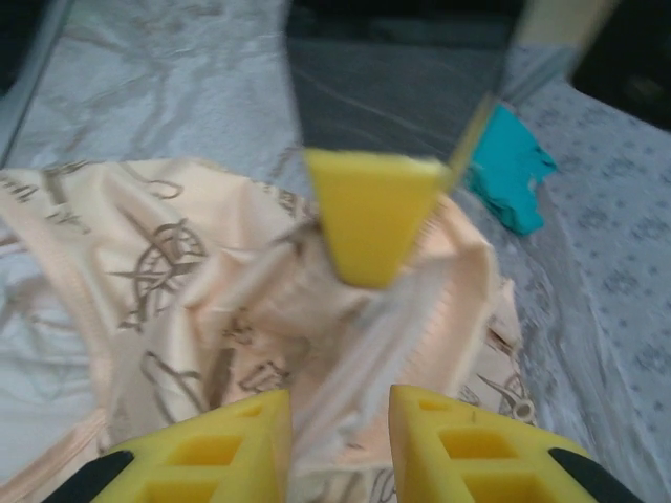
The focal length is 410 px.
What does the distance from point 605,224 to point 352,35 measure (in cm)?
68.9

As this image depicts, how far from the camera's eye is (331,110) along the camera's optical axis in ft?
0.329

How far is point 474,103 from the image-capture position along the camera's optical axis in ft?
0.310

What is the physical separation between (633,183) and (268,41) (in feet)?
1.884

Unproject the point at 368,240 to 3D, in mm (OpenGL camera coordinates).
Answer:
(8, 3, -106)

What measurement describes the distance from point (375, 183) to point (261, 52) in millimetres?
423

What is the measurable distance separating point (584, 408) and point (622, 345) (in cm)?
17.9

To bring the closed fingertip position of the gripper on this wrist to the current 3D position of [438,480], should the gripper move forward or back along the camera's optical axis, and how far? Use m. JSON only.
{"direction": "back", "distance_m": 0.037}

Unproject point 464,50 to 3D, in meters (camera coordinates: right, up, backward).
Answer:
(0.030, 0.048, -0.097)

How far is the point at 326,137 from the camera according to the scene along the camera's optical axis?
0.099m

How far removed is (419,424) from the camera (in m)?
0.071

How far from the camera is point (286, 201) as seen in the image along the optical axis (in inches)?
14.54

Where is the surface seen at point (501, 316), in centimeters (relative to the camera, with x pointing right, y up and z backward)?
(17.8, -7.0, -44.2)

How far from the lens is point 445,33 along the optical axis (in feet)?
0.326

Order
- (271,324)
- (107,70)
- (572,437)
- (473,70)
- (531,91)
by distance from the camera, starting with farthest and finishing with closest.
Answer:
1. (531,91)
2. (572,437)
3. (107,70)
4. (271,324)
5. (473,70)

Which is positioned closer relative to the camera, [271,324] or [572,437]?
[271,324]

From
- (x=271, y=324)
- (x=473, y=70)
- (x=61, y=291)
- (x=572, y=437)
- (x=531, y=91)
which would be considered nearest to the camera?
(x=473, y=70)

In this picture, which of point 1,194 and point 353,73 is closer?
point 353,73

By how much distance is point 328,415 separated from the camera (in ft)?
0.401

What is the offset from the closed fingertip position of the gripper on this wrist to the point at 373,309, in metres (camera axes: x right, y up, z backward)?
(0.010, 0.019, -0.027)

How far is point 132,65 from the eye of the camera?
351 millimetres

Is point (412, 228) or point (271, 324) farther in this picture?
point (271, 324)

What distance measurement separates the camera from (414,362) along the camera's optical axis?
0.118 meters

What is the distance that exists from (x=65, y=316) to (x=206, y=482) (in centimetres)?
23.1

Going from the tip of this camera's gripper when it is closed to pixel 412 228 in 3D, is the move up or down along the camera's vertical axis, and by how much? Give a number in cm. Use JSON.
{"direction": "up", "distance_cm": 4.1}

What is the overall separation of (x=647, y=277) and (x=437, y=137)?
0.650 metres

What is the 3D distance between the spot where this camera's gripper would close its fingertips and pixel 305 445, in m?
0.038
